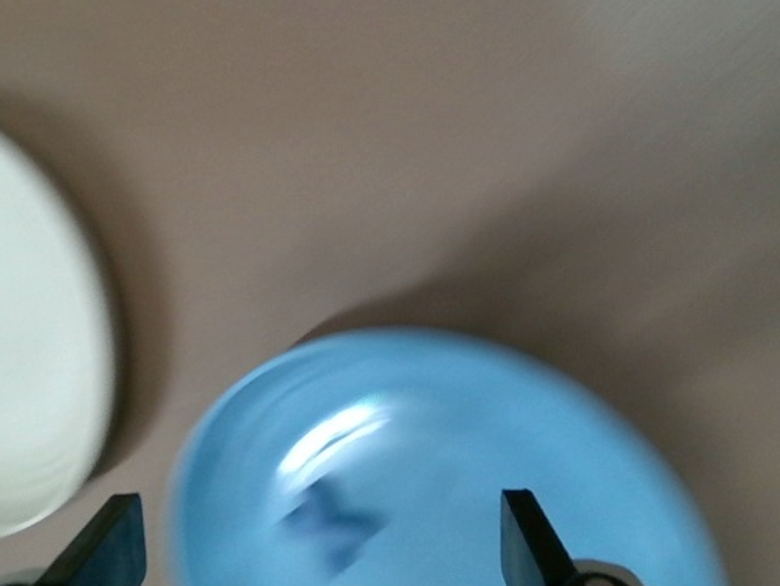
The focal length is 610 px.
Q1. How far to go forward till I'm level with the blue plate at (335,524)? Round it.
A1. About 9 cm

